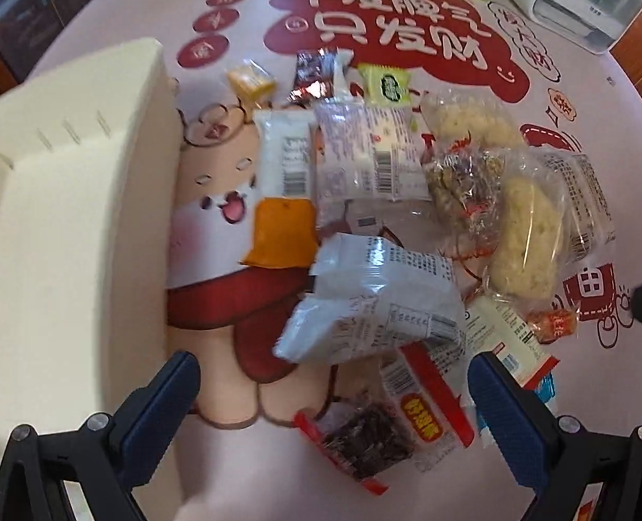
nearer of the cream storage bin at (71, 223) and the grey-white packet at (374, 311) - The grey-white packet
